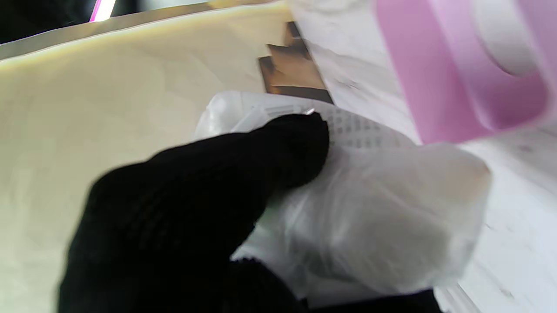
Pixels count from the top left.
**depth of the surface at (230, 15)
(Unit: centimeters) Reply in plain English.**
The surface at (230, 15) is at a depth of 84.9 centimeters.

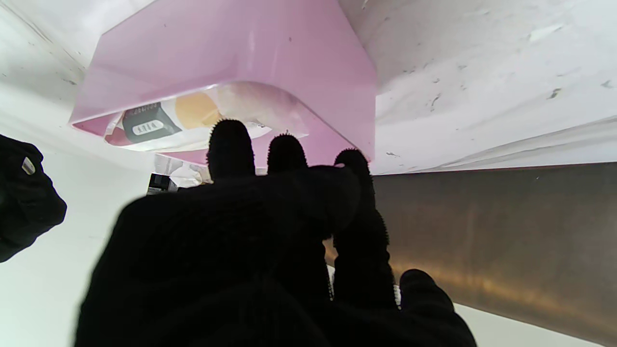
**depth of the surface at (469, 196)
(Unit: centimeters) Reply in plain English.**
The surface at (469, 196) is at a depth of 37.0 centimeters.

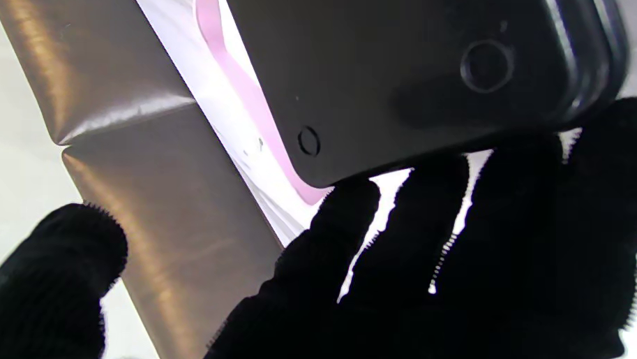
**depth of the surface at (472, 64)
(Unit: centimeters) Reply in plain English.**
The surface at (472, 64) is at a depth of 10.2 centimeters.

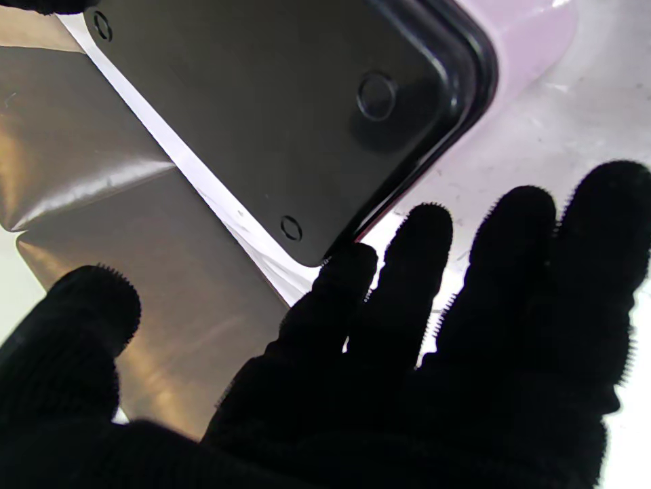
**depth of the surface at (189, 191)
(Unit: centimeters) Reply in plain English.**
The surface at (189, 191) is at a depth of 44.2 centimeters.

